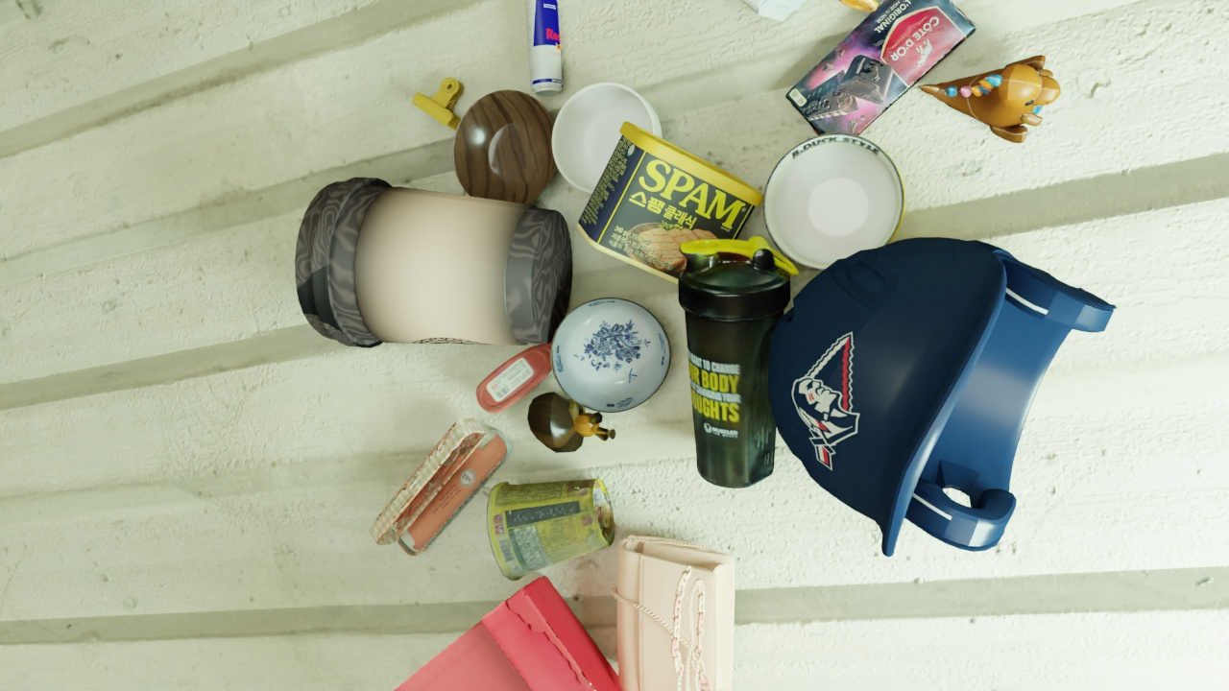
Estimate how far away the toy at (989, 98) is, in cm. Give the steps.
Opposite edges: (921, 89), (1045, 58)
Actual size ≈ 10.3 cm
Apparent size = √((1045 - 921)² + (89 - 58)²) = 128 px
Focal length ≈ 880 px
Distance from the camera = focal length · actual size / apparent size = 880 · 10.3 / 128 = 70.8 cm
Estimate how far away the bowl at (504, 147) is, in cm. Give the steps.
Opposite edges: (505, 89), (505, 201)
Actual size ≈ 11.3 cm
Apparent size = 201 - 89 = 112 px
Distance from the camera = focal length · actual size / apparent size = 880 · 11.3 / 112 = 88.8 cm
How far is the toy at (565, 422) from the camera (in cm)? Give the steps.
Opposite edges: (532, 400), (613, 438)
Actual size ≈ 9.0 cm
Apparent size = √((613 - 532)² + (438 - 400)²) = 89 px
Distance from the camera = focal length · actual size / apparent size = 880 · 9.0 / 89 = 89.0 cm
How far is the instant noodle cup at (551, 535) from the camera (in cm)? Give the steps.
Opposite edges: (488, 529), (615, 529)
Actual size ≈ 12.7 cm
Apparent size = 615 - 488 = 127 px
Distance from the camera = focal length · actual size / apparent size = 880 · 12.7 / 127 = 88.0 cm
